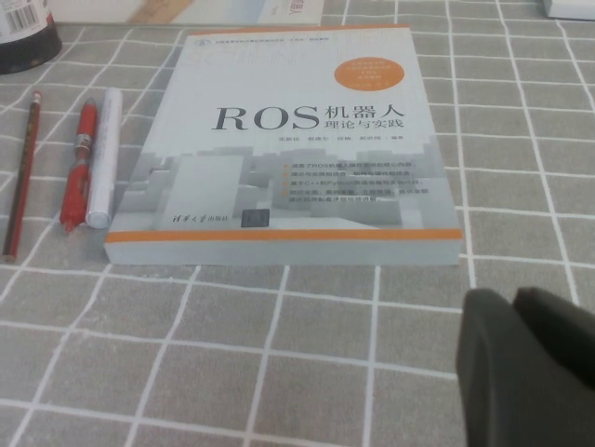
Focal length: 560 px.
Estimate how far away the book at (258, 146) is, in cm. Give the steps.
True size ≈ 18.5 cm
Edge pixels: (143, 146), (437, 146)
Size in pixels = 437 − 143 = 294 px
Distance = focal length × true size ÷ size in pixels = 560 × 18.5 ÷ 294 = 35.2 cm
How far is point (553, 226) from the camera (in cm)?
31.3
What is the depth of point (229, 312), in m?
0.279
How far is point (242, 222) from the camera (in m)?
0.303
